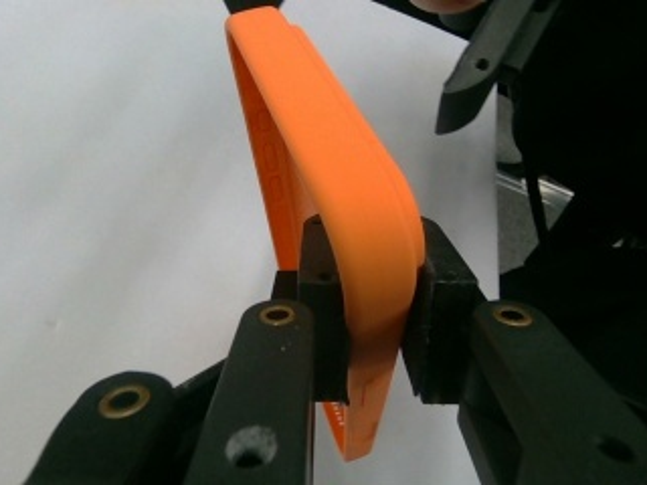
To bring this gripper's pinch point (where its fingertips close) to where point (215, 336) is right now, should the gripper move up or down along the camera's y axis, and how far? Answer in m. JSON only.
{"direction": "down", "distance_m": 0.042}

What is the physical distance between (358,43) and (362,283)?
378mm

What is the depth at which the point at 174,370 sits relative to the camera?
21.8 cm

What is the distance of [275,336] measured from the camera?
69mm

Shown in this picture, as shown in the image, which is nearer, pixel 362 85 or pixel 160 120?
pixel 160 120

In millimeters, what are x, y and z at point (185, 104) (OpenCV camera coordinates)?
(-98, -98, 308)

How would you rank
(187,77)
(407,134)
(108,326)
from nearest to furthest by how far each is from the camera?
(108,326)
(187,77)
(407,134)

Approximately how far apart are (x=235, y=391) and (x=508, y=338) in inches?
1.60

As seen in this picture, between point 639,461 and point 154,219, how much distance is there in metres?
0.253

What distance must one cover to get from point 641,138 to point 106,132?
0.339m

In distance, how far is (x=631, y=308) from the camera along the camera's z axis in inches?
11.63

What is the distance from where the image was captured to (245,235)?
269mm

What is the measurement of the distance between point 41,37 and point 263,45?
29.2 centimetres

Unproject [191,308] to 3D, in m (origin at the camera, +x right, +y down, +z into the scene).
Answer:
(-0.072, 0.036, 0.237)

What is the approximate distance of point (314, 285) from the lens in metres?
0.081

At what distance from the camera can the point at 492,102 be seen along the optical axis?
1.359 ft

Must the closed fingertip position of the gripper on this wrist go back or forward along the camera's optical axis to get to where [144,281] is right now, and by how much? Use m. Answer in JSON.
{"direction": "forward", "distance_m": 0.123}

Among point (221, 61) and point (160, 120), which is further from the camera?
point (221, 61)

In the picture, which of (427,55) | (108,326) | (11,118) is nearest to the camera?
(108,326)

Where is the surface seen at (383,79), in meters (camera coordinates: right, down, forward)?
(0.052, -0.143, 0.385)

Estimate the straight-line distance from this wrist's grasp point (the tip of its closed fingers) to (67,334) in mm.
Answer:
171

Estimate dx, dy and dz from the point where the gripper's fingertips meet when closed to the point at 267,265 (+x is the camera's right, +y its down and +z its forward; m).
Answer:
(-0.042, 0.006, 0.150)

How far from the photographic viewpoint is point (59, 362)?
206mm

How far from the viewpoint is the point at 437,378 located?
0.080 m

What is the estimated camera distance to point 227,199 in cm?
27.9
